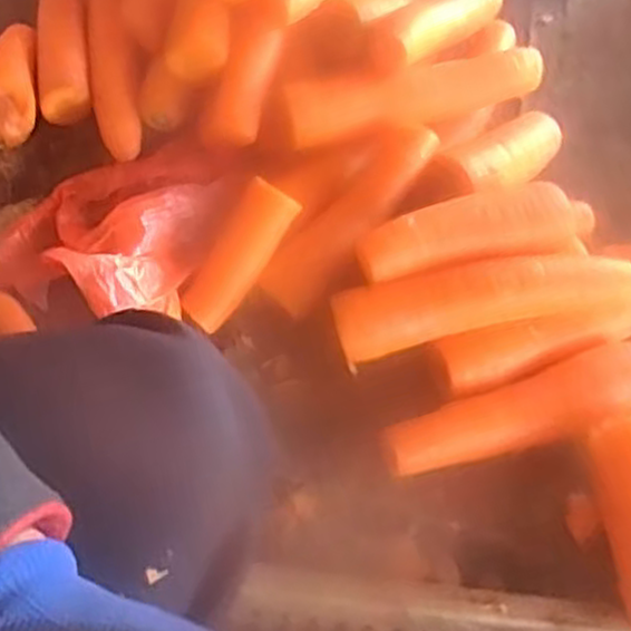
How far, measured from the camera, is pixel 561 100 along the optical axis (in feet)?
2.16

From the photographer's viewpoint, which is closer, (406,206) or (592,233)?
(406,206)

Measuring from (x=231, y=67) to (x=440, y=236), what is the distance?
0.604ft

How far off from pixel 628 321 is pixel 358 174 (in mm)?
184

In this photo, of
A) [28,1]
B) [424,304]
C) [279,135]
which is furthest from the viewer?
[28,1]

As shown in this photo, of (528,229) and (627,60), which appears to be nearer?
(528,229)

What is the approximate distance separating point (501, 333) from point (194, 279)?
18.6 centimetres

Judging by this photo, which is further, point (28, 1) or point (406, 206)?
point (28, 1)

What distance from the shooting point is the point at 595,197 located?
63.0 centimetres

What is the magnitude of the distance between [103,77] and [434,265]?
0.28 metres

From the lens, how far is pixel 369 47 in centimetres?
57.0

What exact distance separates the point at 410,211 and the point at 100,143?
228 millimetres

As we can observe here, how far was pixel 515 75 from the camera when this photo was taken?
0.59 meters

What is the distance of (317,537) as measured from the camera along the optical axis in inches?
20.09

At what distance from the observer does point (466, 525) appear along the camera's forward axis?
519 millimetres

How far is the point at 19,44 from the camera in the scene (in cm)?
60.7

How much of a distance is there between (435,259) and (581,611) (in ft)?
0.65

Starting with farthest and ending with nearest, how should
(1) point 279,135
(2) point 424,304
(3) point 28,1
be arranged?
(3) point 28,1
(1) point 279,135
(2) point 424,304

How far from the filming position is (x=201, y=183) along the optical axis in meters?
0.57

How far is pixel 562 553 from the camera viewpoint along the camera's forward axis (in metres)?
0.52

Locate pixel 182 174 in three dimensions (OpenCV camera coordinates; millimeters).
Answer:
(-93, -98, 573)

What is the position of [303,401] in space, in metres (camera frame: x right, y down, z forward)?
(-0.009, 0.051, 0.539)

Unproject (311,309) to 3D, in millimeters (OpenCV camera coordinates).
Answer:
(-4, -6, 539)
